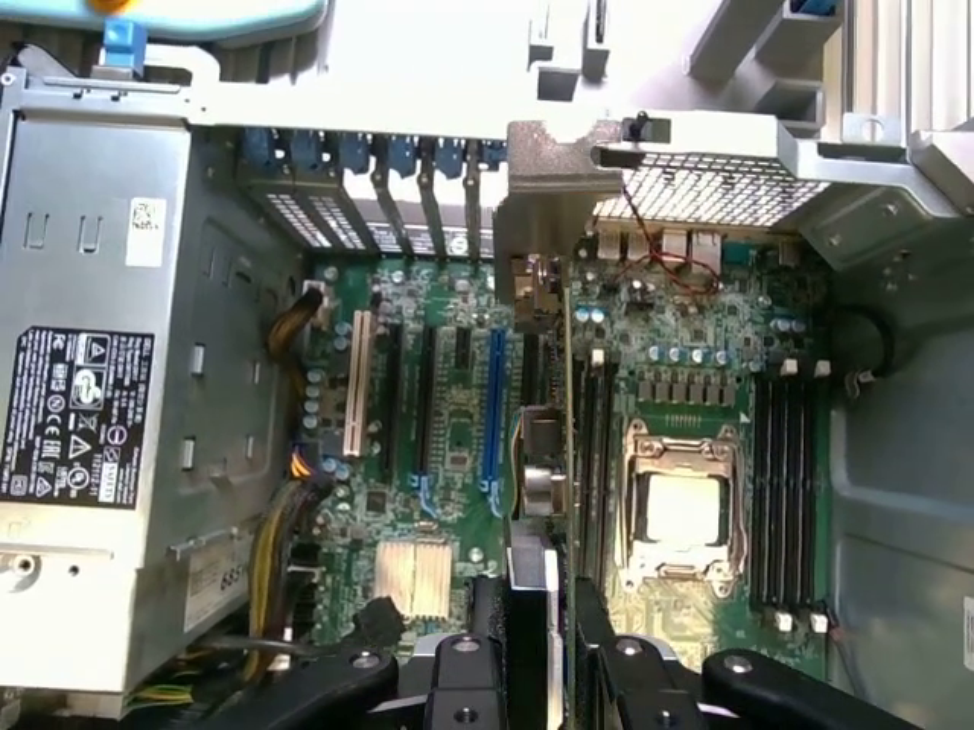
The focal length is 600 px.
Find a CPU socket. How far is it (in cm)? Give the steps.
Pixel: (681, 516)
Endpoints: (679, 578), (689, 440)
Size in pixels = √((689 - 679)² + (578 - 440)²) = 138 px
Actual size ≈ 8.2 cm
Distance = focal length · actual size / size in pixels = 600 · 8.2 / 138 = 35.7 cm
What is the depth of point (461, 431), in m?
0.36
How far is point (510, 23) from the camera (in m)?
0.41
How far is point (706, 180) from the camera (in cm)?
28.1
